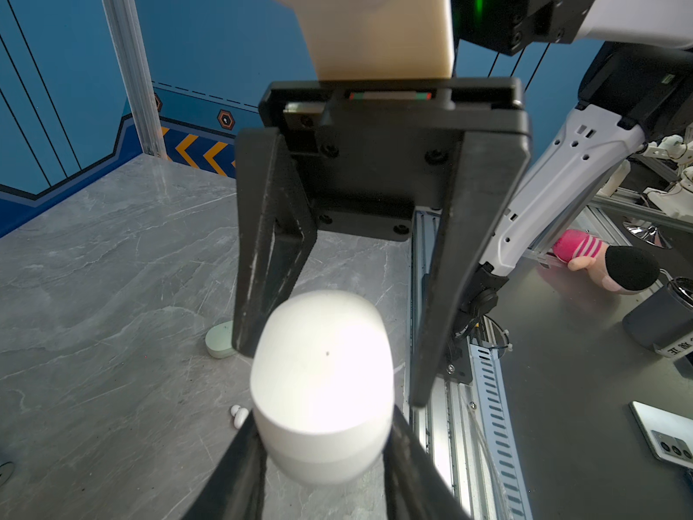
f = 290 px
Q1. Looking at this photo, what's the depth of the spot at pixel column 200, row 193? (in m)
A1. I'd estimate 0.641m.

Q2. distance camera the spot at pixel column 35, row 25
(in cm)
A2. 44.9cm or so.

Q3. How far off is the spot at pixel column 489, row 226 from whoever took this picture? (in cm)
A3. Depth: 8.8cm.

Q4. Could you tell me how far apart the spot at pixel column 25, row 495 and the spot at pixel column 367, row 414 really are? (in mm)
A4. Somewhere around 409mm.

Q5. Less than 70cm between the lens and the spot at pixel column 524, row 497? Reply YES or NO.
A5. YES.

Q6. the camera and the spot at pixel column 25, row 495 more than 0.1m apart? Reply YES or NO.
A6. YES.

